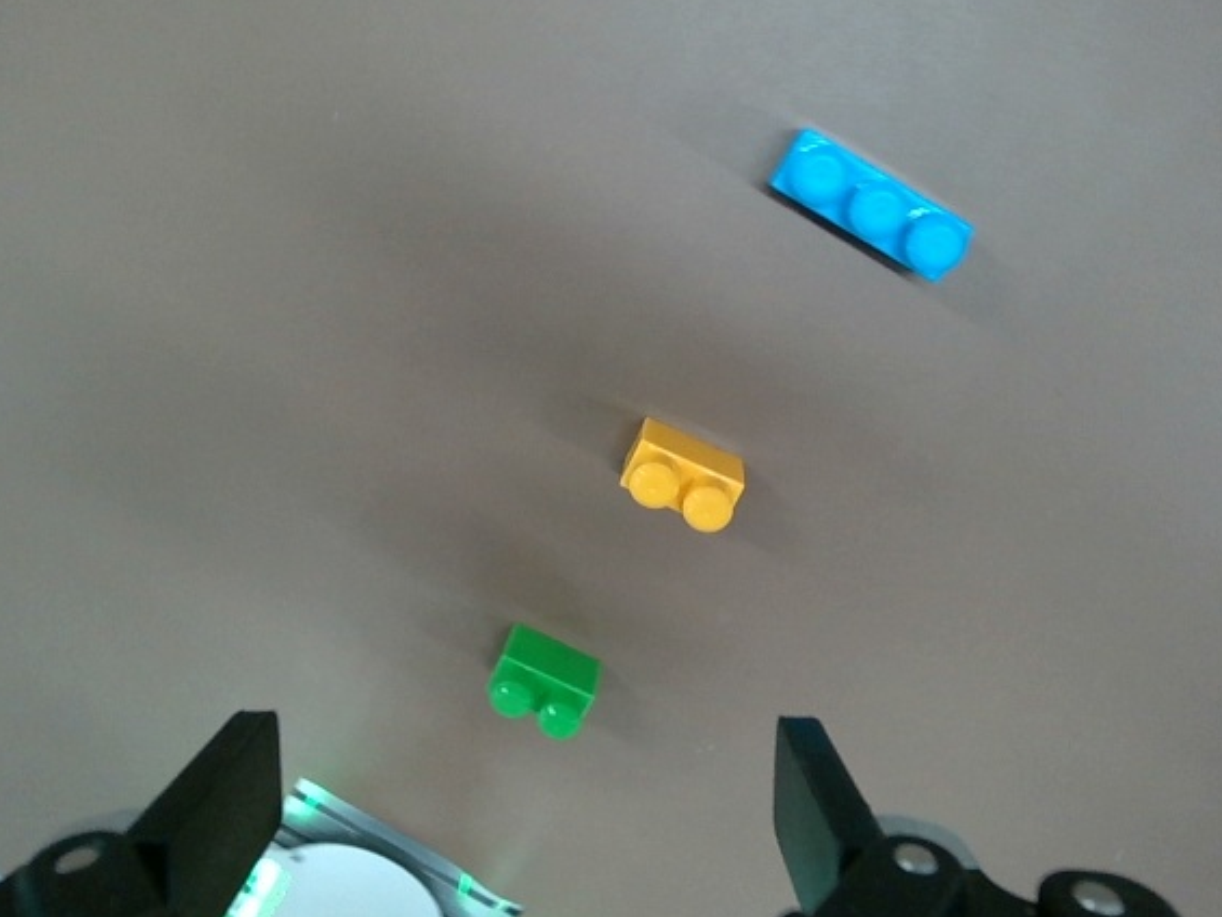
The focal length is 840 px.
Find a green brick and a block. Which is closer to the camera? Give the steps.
Green brick: pixel (546, 678), depth ~ 52.0 cm
Block: pixel (825, 178), depth ~ 38.7 cm
Depths: 38.7 < 52.0
Answer: block
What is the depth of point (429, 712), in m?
0.589
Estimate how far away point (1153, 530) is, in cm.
47.5
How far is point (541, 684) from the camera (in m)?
0.519
